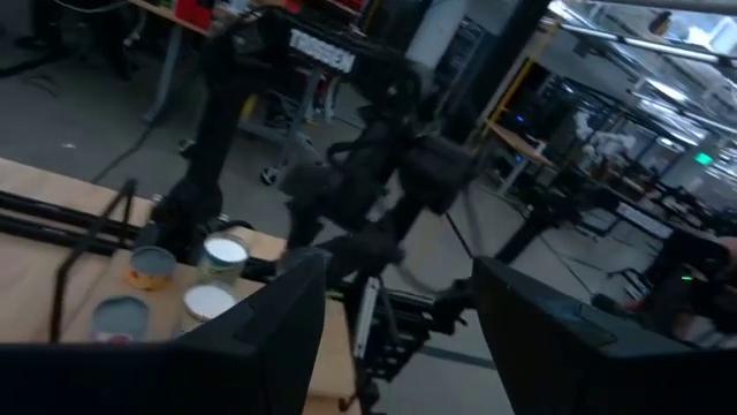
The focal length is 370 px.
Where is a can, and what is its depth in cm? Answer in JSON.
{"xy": [221, 264], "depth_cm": 54.9}
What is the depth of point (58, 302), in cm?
39.5
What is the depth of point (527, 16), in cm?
52.4
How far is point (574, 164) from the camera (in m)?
4.735
